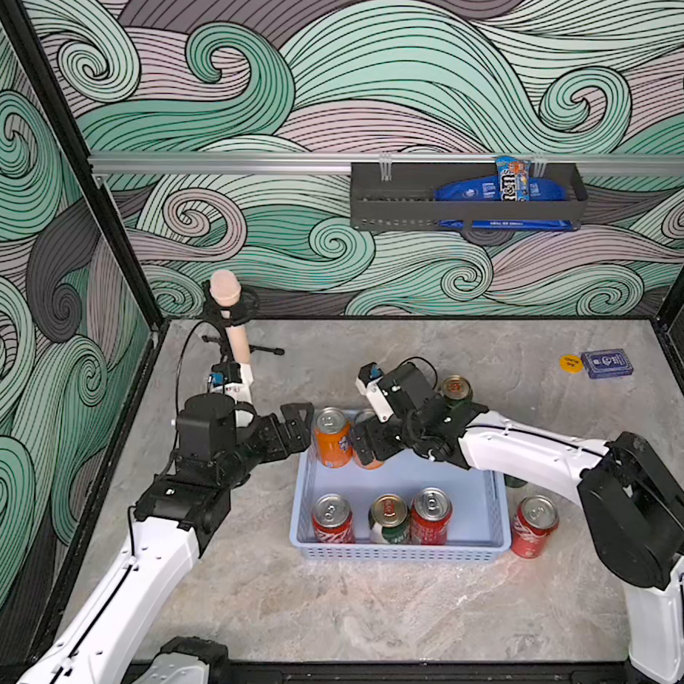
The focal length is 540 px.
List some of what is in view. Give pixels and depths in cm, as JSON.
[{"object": "red cola can", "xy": [332, 515], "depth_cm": 80.9}, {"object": "blue snack packet", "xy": [514, 179], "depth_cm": 91.9}, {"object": "blue playing card box", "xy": [612, 362], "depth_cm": 113.3}]
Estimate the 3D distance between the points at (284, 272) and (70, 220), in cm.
42.1
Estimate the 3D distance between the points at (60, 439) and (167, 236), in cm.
45.0
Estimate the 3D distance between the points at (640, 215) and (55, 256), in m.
1.092
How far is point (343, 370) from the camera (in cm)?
114.6
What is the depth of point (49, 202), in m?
0.900
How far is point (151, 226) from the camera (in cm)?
109.6
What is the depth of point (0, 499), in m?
0.780
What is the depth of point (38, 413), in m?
0.865
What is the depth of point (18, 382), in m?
0.822
